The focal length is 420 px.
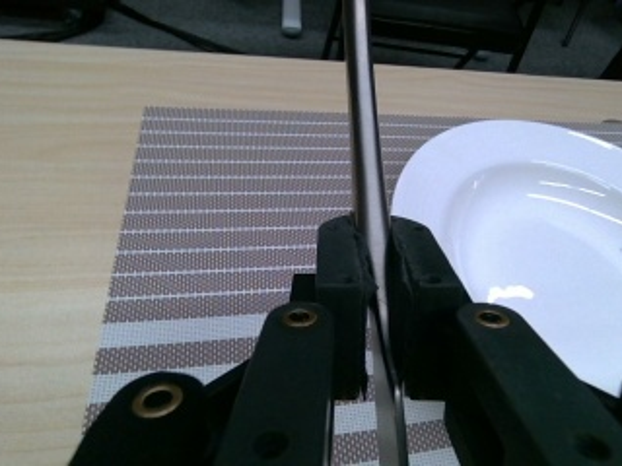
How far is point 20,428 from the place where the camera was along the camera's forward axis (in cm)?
16.3

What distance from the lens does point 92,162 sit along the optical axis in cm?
24.4

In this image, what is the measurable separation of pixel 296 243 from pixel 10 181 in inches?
6.03

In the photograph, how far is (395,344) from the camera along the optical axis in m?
0.09

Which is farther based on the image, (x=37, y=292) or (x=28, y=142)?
(x=28, y=142)

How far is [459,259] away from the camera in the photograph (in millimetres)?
217

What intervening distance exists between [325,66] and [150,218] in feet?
0.62

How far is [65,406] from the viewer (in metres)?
0.17

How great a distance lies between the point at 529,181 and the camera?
0.25 metres

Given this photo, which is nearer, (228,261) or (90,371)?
(90,371)

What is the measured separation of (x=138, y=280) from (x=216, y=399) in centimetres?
15.2

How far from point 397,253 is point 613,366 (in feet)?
0.59

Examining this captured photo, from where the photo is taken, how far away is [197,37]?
1429mm

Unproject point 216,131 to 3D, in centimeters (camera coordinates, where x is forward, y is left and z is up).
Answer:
(27.2, 5.9, 6.5)

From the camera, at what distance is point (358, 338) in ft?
0.25

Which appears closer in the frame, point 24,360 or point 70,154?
point 24,360

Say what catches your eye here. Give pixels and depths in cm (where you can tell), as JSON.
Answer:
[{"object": "plate", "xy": [566, 241], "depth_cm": 24.2}, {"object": "knife", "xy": [364, 146]}, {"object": "striped placemat", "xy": [216, 224], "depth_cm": 22.9}]

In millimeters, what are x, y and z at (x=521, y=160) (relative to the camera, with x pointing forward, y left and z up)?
(249, -129, 45)
